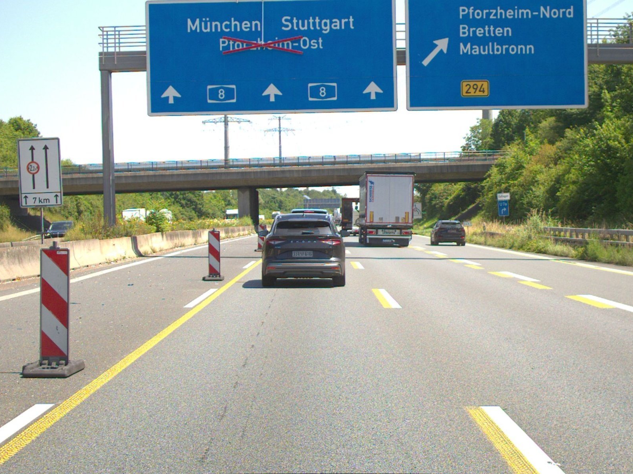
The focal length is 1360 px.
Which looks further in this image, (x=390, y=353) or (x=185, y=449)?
(x=390, y=353)

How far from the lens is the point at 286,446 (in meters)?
9.05

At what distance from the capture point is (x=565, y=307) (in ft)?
78.3

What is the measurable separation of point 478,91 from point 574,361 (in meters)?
36.4

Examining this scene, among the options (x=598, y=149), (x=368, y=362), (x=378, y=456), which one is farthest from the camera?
(x=598, y=149)

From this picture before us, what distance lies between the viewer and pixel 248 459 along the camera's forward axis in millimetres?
8472

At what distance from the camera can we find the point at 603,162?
74.6 metres

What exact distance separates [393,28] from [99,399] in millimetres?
40375

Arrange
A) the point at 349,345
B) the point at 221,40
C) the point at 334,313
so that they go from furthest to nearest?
1. the point at 221,40
2. the point at 334,313
3. the point at 349,345

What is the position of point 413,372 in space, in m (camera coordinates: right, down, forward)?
(0.96, 1.34, 13.46)

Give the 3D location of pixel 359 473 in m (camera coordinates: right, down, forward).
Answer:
(0.26, 1.40, 8.10)

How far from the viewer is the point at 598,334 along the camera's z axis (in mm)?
18258

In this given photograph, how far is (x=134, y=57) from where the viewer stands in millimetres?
50685

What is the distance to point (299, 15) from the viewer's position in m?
50.3

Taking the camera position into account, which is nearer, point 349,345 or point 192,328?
point 349,345

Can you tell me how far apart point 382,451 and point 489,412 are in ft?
6.60

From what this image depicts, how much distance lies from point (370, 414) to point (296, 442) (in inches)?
55.1

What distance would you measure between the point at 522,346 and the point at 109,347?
495 centimetres

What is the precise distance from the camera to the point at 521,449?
899cm

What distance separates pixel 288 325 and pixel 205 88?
32061mm

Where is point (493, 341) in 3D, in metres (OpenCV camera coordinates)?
(2.23, 1.30, 17.02)

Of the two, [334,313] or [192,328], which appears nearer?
[192,328]

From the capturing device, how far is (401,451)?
28.9 ft
